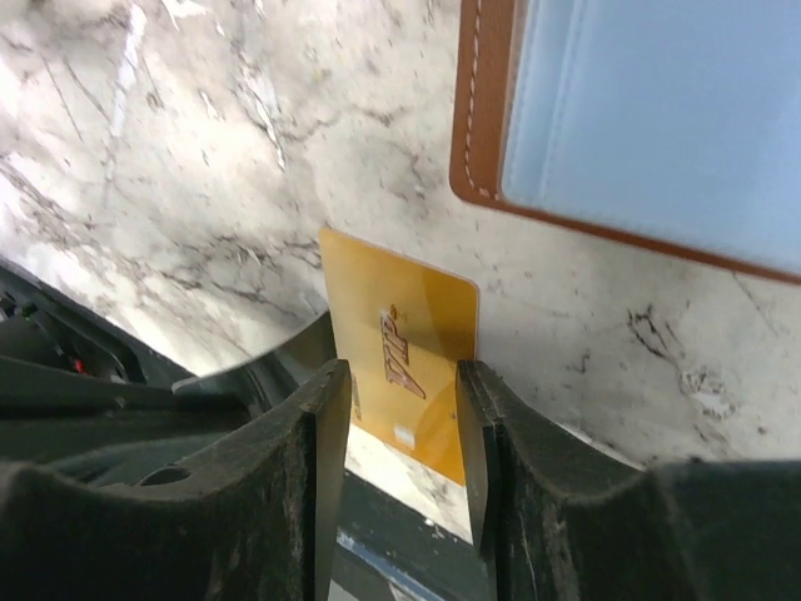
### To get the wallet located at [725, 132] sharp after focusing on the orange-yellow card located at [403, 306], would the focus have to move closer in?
Yes.

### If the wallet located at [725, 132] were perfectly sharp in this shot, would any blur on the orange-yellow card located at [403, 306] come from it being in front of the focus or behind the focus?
Behind the focus.

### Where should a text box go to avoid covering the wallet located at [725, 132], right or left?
Left.

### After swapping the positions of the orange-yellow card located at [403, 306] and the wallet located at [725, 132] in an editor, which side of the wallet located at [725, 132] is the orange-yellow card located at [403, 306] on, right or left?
Right.

